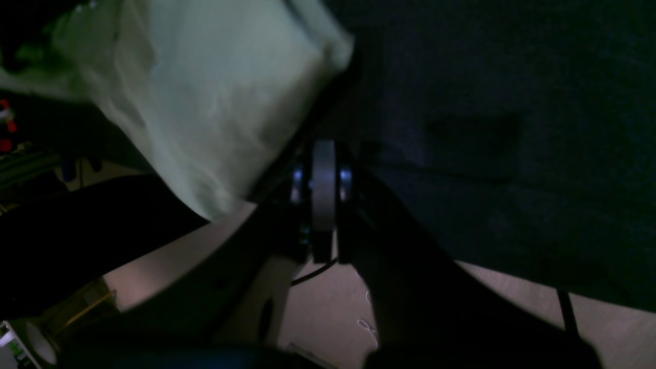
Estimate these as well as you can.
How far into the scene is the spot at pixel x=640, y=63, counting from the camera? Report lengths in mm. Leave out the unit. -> 105
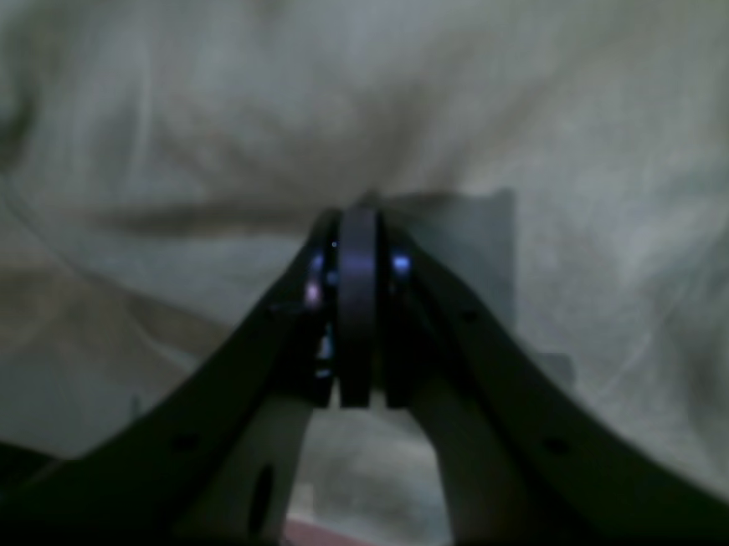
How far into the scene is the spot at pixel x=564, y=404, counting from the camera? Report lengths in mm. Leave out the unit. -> 64
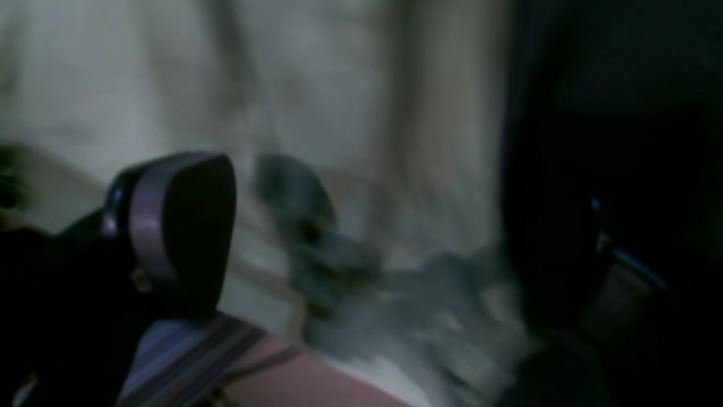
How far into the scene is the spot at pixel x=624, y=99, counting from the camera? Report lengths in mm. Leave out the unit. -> 88
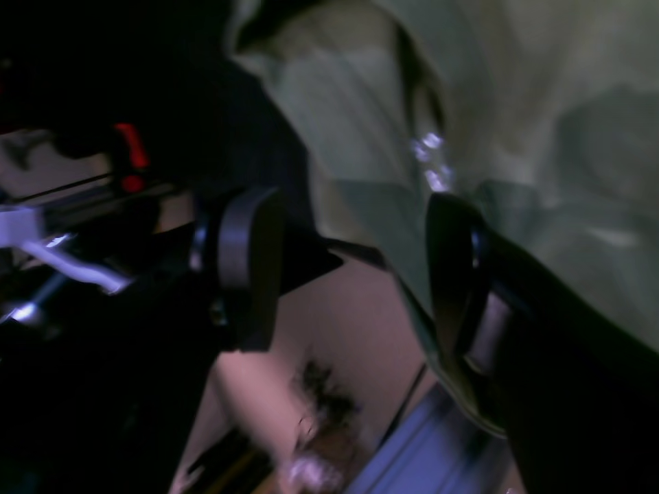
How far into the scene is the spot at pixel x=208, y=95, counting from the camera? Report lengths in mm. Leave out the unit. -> 313
